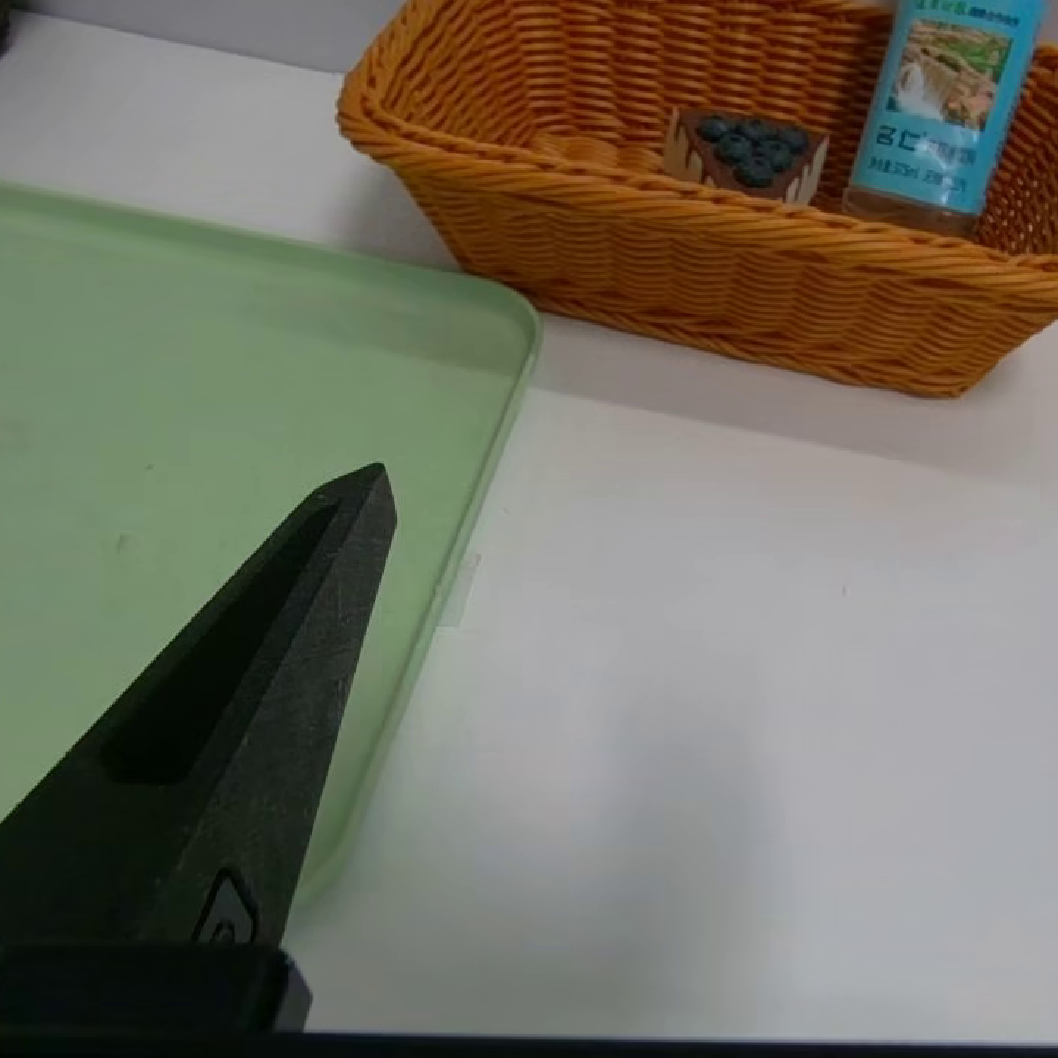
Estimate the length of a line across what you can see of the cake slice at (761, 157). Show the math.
Physical size ≈ 6.9 cm
Edges: (666, 135), (822, 171)
Apparent size = √((822 - 666)² + (171 - 135)²) = 160 px
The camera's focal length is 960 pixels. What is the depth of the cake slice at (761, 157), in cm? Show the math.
Distance from the camera = focal length · physical size / apparent size = 960 · 6.9 / 160 = 41.4 cm
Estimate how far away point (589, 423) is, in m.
0.367
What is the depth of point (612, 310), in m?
0.390
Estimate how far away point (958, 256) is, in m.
0.313
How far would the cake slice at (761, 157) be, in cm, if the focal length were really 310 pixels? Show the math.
Distance from the camera = focal length · physical size / apparent size = 310 · 6.9 / 160 = 13.4 cm
